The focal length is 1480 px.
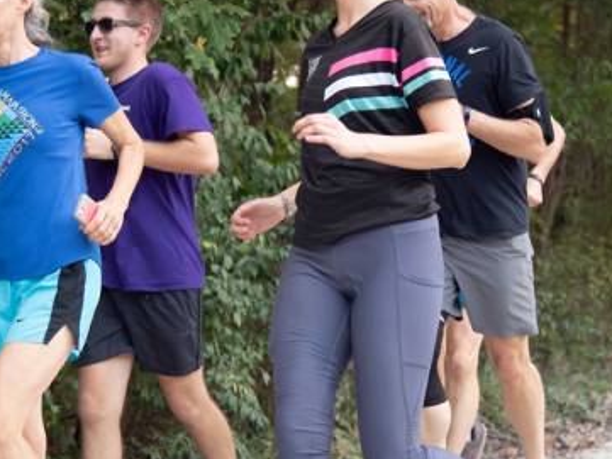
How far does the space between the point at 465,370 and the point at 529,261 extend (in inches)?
21.5

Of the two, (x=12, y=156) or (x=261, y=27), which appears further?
(x=261, y=27)

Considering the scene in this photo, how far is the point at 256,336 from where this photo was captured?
26.4ft

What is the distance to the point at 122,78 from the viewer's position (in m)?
5.91

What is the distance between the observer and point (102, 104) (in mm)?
4990

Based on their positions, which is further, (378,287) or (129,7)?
(129,7)

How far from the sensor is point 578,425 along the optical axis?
10.9 m

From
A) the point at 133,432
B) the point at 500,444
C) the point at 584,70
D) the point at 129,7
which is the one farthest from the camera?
the point at 584,70

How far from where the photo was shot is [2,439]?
15.2 feet

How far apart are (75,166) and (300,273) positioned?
965 mm

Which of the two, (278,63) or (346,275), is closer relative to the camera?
(346,275)

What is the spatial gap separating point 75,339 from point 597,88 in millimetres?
10265

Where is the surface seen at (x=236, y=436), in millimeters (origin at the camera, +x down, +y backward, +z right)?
(1077, -7717, -362)

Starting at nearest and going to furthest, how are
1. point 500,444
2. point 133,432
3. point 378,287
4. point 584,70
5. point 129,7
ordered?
1. point 378,287
2. point 129,7
3. point 133,432
4. point 500,444
5. point 584,70

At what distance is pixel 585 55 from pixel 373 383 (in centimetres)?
1129

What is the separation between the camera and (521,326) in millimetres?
6100

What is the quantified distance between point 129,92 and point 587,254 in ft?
36.9

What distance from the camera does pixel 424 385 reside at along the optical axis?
4417mm

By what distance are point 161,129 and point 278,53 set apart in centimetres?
271

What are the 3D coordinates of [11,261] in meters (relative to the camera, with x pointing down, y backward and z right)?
(0.10, -4.78, -0.94)

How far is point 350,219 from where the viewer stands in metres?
4.32

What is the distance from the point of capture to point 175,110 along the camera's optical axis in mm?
5711

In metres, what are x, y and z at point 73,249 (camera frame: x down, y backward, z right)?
(0.07, -4.86, -0.76)
